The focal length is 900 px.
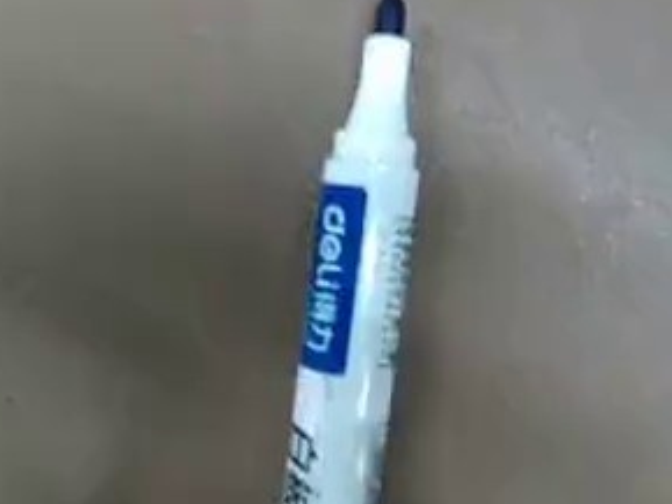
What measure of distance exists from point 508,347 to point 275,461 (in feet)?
0.140

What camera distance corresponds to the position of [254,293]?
0.147 metres

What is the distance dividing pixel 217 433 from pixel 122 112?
0.179 feet

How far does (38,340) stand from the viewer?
0.495 ft

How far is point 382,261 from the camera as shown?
13.4 cm

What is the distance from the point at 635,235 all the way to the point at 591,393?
26mm

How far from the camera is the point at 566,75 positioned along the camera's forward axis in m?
0.142

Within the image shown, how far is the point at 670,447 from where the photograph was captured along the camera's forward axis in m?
0.143

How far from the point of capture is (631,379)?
0.468 feet

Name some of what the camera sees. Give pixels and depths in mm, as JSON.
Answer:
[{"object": "marker", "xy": [340, 419], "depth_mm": 135}]

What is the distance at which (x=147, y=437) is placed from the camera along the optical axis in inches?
5.90

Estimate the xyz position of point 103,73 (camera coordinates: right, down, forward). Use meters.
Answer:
(-0.037, -0.029, 0.148)

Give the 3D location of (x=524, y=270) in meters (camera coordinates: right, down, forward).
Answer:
(0.030, 0.003, 0.143)

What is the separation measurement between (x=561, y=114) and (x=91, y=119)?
0.075 metres

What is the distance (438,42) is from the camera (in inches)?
5.64
